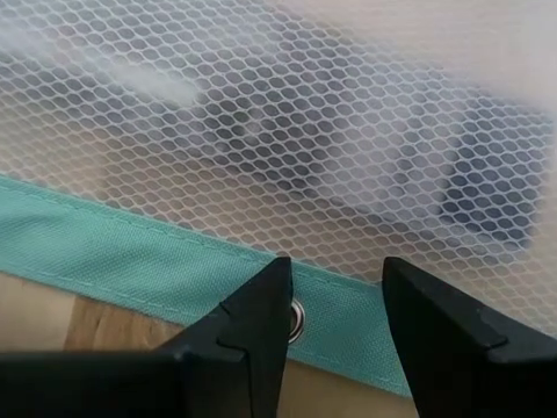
<question>Pixel 413,374 or pixel 532,288: which one is farther away from the camera?</question>
<answer>pixel 532,288</answer>
<question>Pixel 516,336 or pixel 34,295: which one is farther away from the camera?</question>
<answer>pixel 34,295</answer>
<question>If you stretched a string from pixel 413,374 straight to pixel 516,336, how long would it be?</question>
<answer>0.030 metres</answer>
<question>Determine whether pixel 375,131 is positioned at a distance of less than 0.07 metres from the camera. Reply YES or NO.</question>
<answer>NO</answer>
<question>Checking: how far is pixel 125,340 from my camera right now?</question>
<answer>0.110 metres</answer>
